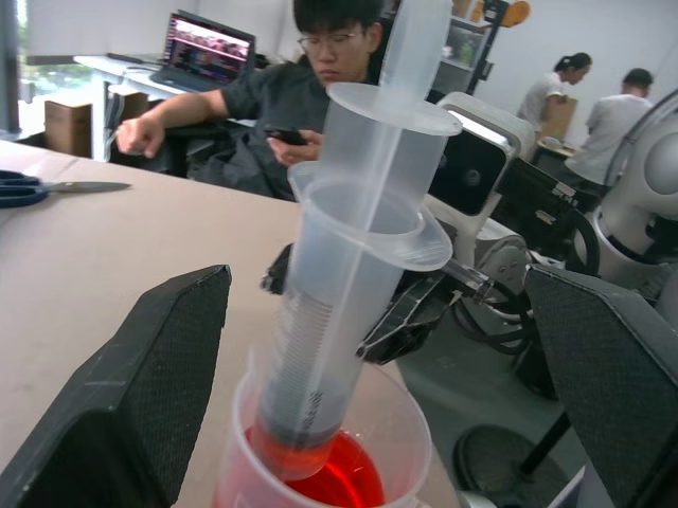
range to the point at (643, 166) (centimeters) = 26.6
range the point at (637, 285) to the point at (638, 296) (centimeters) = 27.4
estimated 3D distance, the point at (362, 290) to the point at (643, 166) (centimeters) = 24.3
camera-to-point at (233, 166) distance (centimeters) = 97.3
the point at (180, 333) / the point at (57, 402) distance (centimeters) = 2.1
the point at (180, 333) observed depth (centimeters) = 7.3
